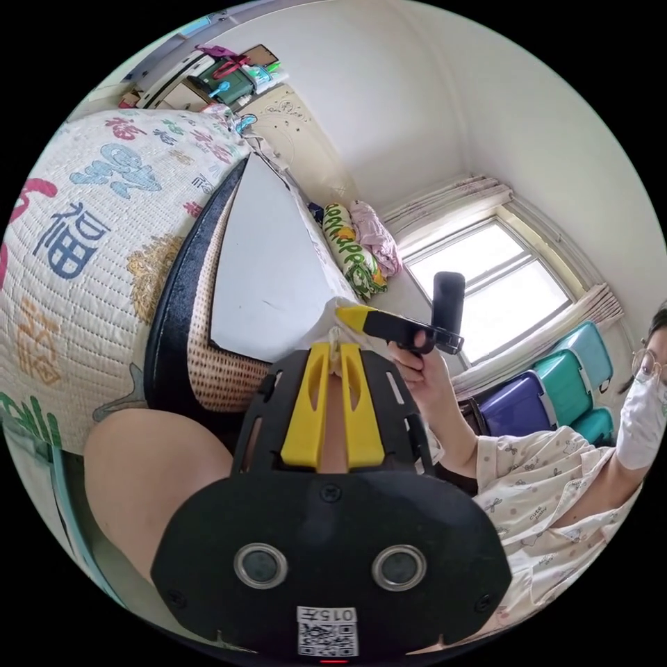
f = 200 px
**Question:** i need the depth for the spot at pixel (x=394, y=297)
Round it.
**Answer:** 2.82 m.

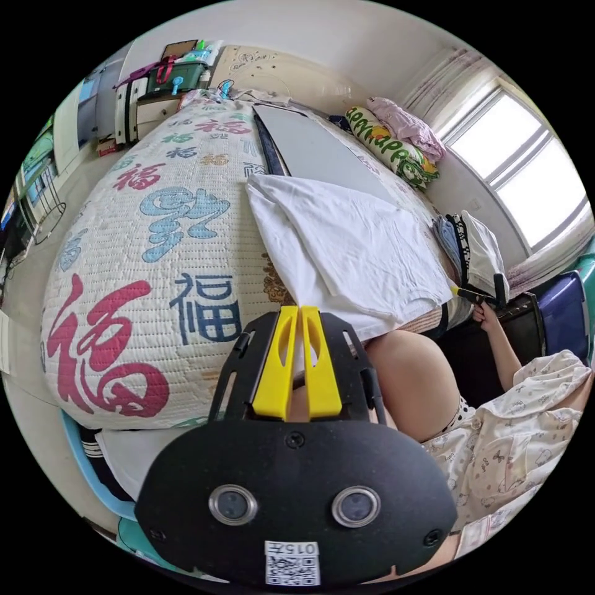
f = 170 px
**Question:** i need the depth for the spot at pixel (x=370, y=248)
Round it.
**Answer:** 0.52 m.

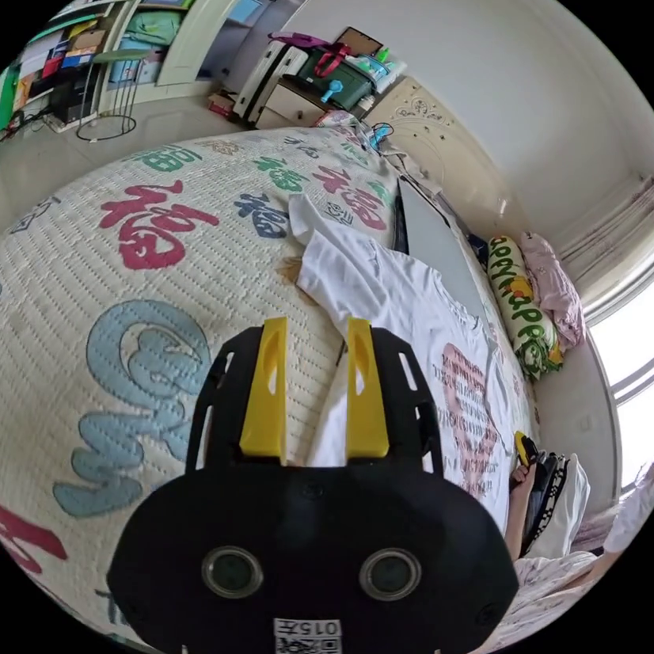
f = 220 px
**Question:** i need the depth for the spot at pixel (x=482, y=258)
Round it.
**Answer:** 2.23 m.

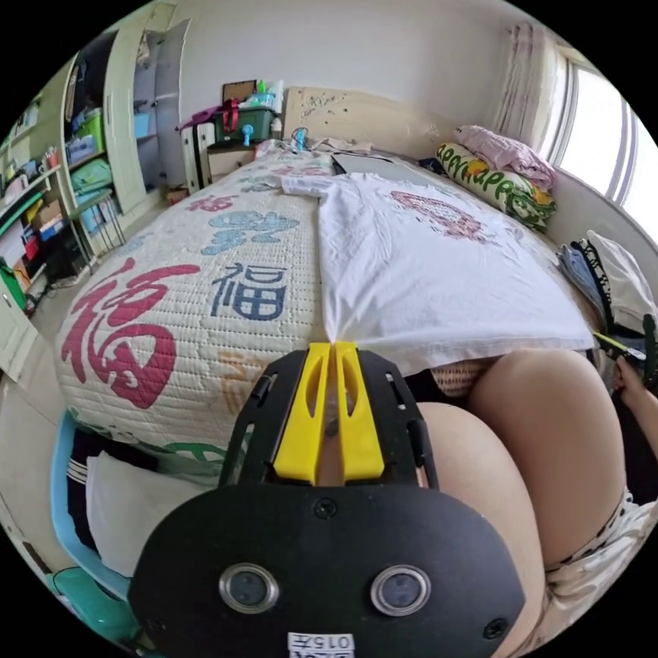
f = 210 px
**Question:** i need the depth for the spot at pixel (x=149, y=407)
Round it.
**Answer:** 0.24 m.

